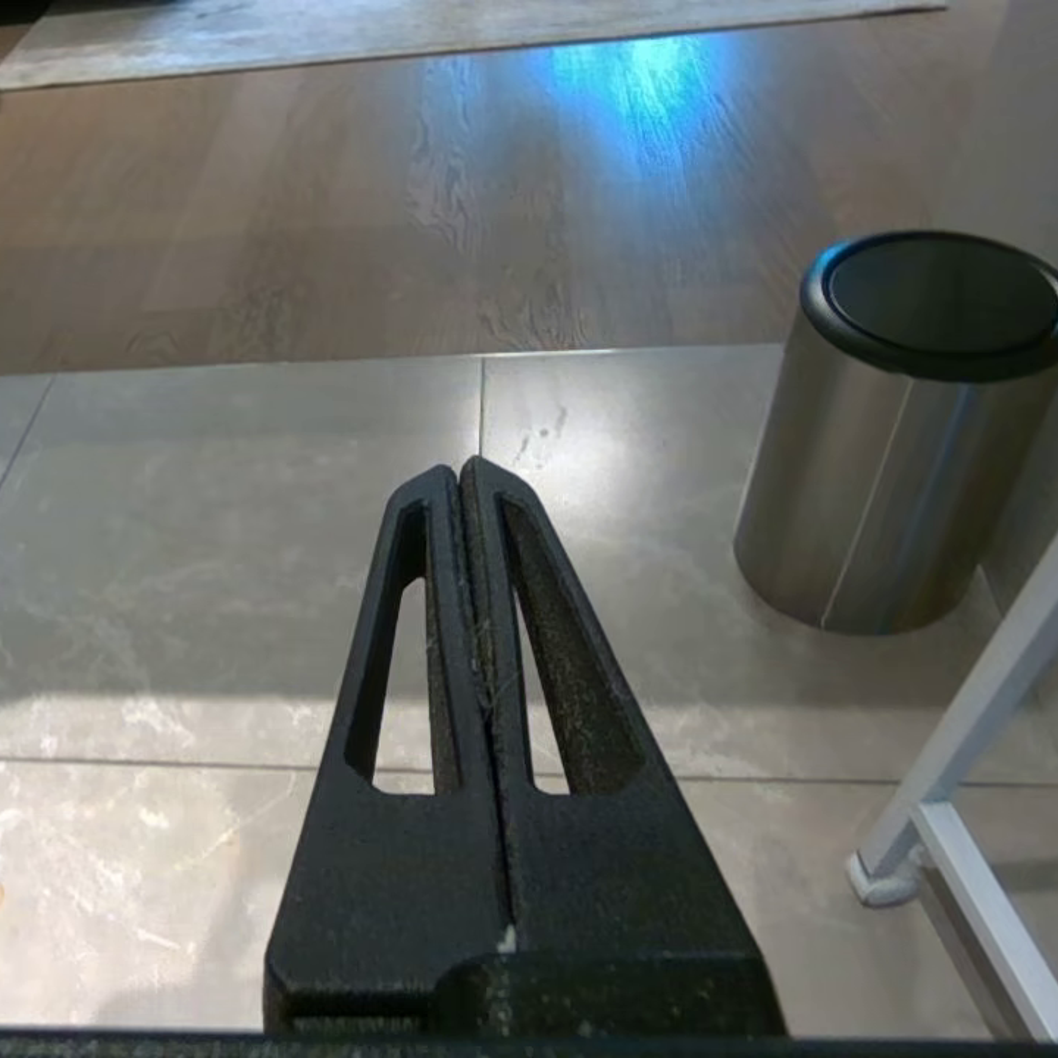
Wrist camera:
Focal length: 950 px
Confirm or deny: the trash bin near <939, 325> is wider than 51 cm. No.
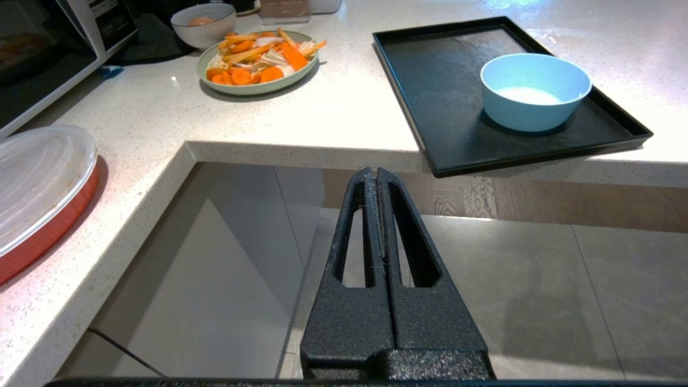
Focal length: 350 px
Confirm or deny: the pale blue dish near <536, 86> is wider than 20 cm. No.
